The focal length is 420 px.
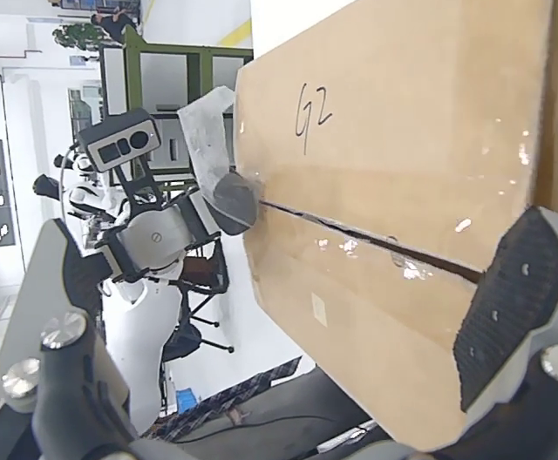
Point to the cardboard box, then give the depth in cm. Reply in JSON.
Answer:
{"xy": [398, 105], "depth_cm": 18.5}

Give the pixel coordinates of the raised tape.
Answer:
(206, 131)

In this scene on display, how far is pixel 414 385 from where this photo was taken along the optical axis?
21.9 centimetres

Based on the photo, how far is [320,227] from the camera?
0.923 ft

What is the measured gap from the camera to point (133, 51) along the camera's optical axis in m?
1.651

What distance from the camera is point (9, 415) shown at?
8.0cm

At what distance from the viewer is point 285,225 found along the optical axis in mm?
337

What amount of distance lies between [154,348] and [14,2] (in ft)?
20.586

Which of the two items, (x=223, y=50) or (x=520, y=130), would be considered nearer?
(x=520, y=130)

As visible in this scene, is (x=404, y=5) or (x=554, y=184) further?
(x=404, y=5)

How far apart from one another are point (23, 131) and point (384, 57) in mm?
7053

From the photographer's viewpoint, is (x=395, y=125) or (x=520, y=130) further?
(x=395, y=125)

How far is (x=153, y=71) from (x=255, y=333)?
1860 millimetres

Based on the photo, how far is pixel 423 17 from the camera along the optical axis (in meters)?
0.164

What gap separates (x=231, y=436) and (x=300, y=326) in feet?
2.157

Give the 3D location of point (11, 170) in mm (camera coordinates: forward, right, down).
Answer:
(6054, -3962, -861)

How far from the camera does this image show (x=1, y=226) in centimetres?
614.4

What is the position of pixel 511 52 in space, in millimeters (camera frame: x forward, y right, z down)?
(131, 77, -59)

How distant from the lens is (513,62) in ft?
0.431
